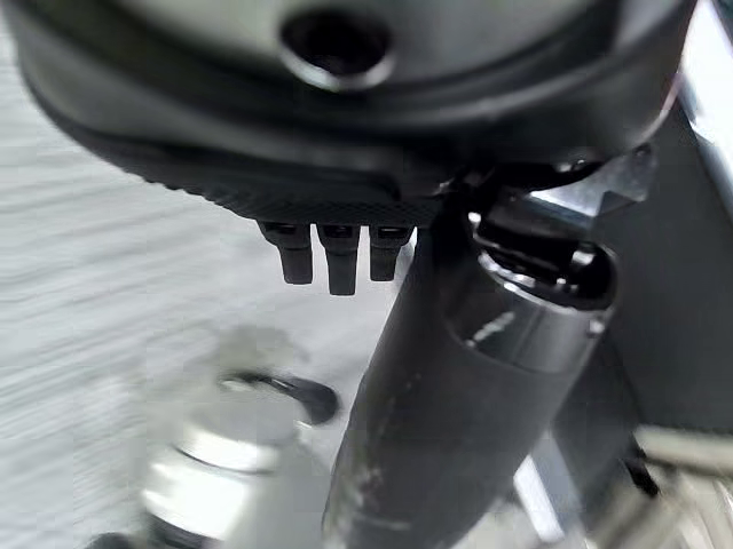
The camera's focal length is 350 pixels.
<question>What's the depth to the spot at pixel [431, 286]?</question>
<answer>7.9 centimeters</answer>
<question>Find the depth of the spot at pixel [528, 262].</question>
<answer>7.4 centimeters</answer>
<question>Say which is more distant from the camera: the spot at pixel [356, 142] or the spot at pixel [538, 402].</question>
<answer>the spot at pixel [538, 402]</answer>
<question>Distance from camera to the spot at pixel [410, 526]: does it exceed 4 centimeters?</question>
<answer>yes</answer>
